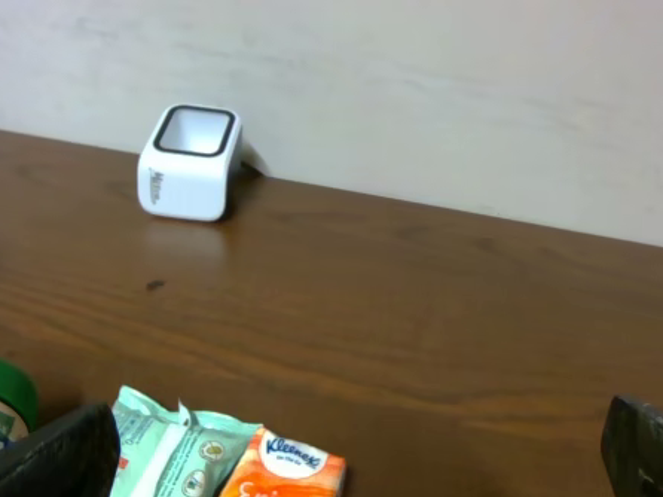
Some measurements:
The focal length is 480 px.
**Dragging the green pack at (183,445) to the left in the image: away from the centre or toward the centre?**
away from the centre

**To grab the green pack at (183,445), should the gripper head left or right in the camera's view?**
left

